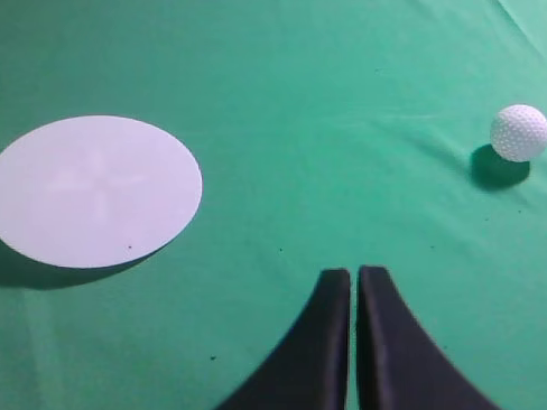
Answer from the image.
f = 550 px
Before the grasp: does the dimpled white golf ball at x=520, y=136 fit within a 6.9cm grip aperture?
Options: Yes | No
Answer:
Yes
